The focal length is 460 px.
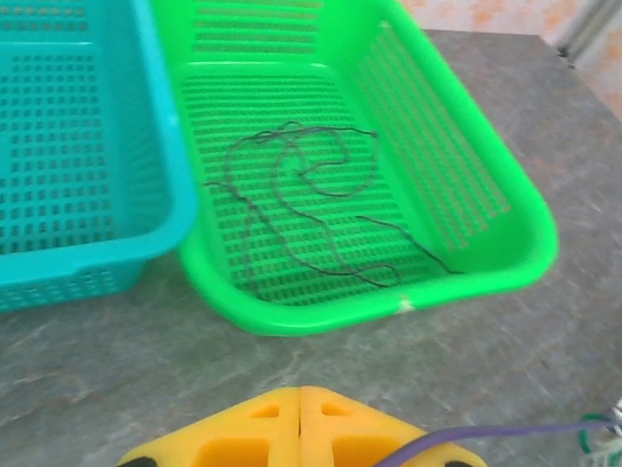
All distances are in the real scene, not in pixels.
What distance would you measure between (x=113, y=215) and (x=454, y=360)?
0.286 metres

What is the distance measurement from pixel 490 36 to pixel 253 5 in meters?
0.412

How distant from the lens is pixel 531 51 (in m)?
0.708

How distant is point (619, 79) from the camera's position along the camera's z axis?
73.5 centimetres

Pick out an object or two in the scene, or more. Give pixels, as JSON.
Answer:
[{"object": "thin black cable", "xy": [329, 194]}]

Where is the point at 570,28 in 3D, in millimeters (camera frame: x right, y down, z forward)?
(422, -334, 763)

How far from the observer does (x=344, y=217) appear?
1.326 feet

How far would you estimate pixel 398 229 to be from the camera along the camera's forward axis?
1.342 feet

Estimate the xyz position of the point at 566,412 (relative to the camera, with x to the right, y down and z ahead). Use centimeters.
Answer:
(19.8, 13.9, 35.9)

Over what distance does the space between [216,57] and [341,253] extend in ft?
0.839

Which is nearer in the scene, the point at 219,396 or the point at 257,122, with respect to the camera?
the point at 219,396

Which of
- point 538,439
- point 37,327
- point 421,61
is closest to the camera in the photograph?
point 37,327

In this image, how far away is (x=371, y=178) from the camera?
0.444 m

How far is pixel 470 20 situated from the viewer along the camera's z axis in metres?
0.681

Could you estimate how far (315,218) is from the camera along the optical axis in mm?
390

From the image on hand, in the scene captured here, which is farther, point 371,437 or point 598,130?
point 598,130

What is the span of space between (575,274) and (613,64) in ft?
1.566

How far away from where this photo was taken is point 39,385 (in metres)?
0.271
